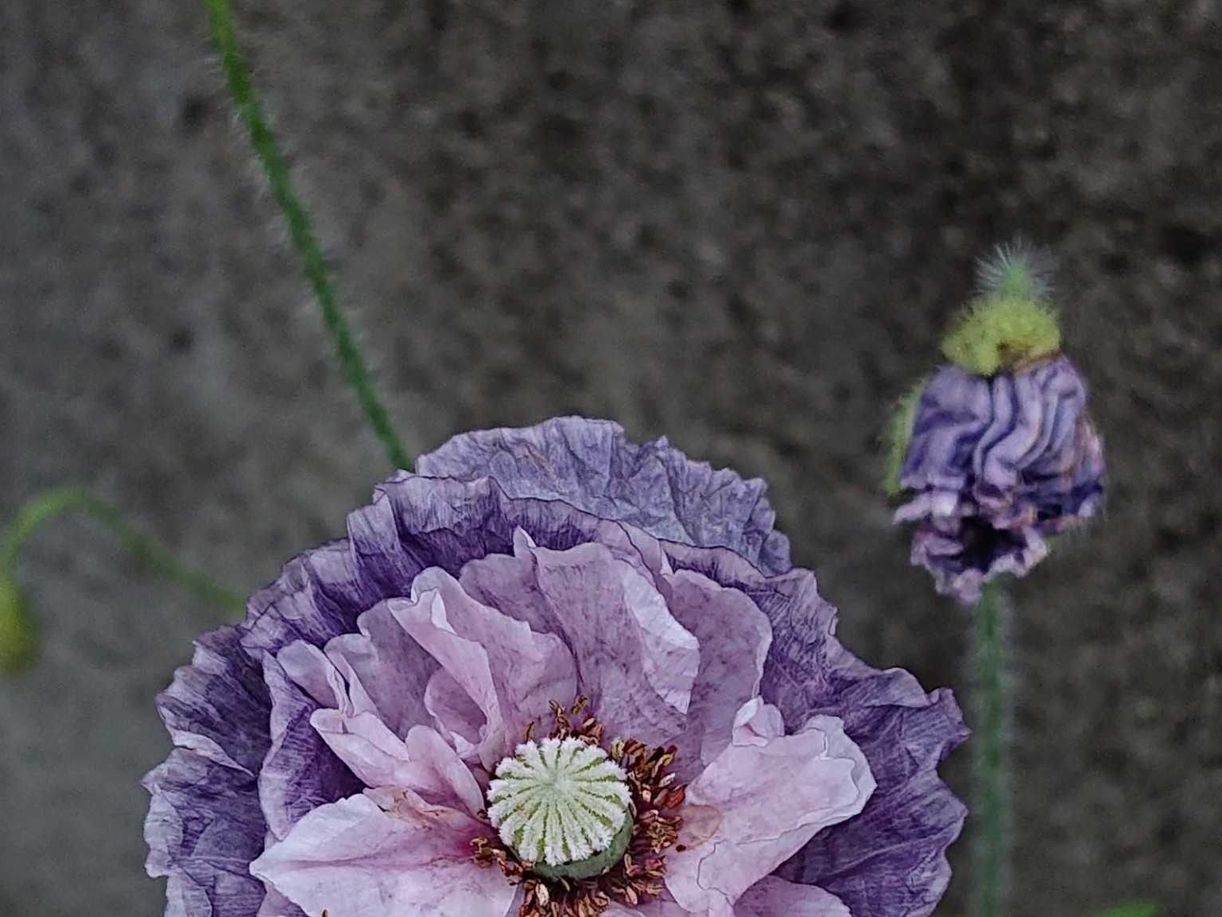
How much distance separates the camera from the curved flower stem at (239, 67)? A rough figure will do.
298 mm
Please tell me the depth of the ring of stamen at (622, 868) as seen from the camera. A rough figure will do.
266 mm
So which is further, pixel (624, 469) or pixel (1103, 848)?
Pixel (1103, 848)
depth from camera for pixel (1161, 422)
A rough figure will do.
355 mm
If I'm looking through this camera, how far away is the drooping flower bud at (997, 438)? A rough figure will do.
283 mm
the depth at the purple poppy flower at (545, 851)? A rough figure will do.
258 mm
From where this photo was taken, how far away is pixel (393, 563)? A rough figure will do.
252 mm
